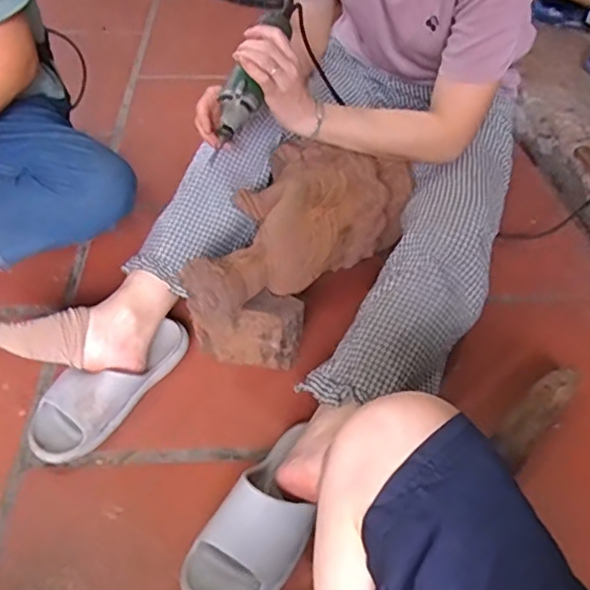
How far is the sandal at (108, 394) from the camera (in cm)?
80.8
